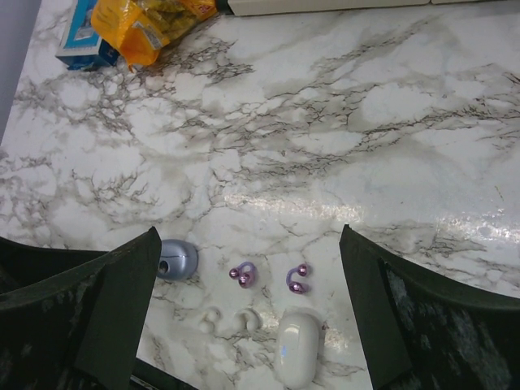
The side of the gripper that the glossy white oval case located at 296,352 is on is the right.
